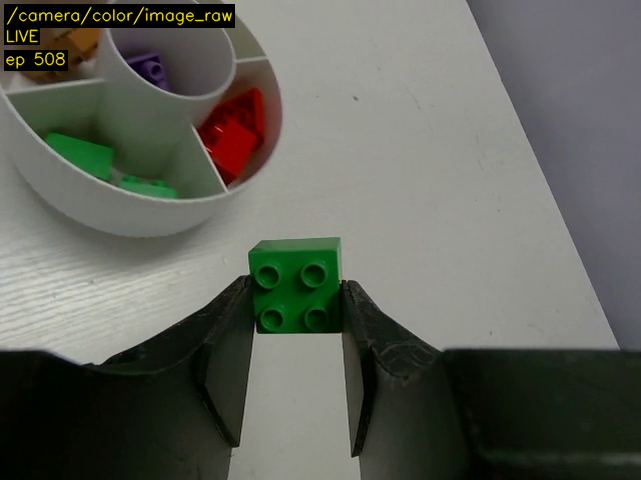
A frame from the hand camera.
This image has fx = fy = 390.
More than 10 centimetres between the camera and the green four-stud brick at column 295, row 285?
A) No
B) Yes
B) Yes
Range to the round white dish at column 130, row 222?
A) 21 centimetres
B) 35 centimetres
A) 21 centimetres
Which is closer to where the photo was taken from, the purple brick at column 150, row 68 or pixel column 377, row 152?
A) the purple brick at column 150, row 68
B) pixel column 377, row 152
A) the purple brick at column 150, row 68
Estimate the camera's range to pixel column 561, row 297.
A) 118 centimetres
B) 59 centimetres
B) 59 centimetres
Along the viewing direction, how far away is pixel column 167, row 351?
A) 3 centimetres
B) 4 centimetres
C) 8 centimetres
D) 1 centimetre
C) 8 centimetres
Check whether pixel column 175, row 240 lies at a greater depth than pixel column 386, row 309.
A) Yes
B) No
B) No
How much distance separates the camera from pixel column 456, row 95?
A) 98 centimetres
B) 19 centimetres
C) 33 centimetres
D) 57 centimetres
D) 57 centimetres
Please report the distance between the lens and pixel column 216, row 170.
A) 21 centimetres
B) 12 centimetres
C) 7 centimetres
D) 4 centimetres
A) 21 centimetres
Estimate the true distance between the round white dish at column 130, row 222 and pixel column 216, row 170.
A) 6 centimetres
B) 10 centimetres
A) 6 centimetres
